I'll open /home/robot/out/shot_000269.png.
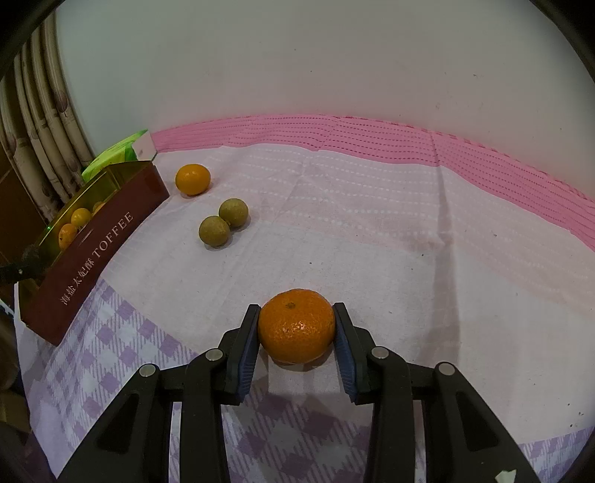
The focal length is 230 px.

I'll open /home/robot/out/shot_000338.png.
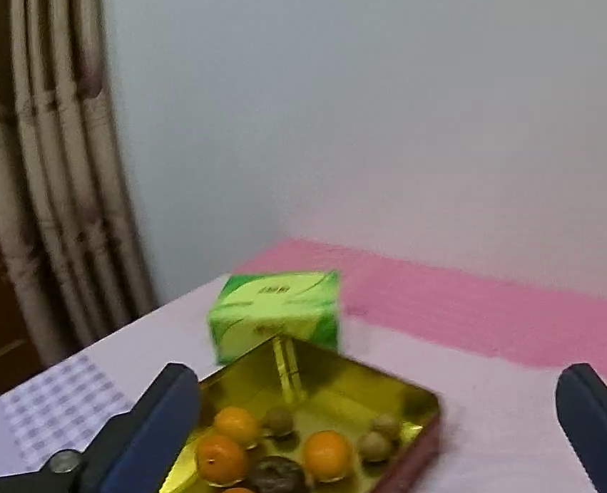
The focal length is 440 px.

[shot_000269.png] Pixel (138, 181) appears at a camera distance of 192 mm.
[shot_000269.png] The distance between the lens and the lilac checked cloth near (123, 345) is 118 mm.
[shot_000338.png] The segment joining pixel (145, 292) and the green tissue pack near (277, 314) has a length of 989 mm.
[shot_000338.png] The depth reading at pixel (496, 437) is 296 mm.
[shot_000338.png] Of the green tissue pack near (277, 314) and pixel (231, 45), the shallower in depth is the green tissue pack near (277, 314).
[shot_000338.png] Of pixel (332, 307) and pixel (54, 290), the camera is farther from pixel (54, 290).
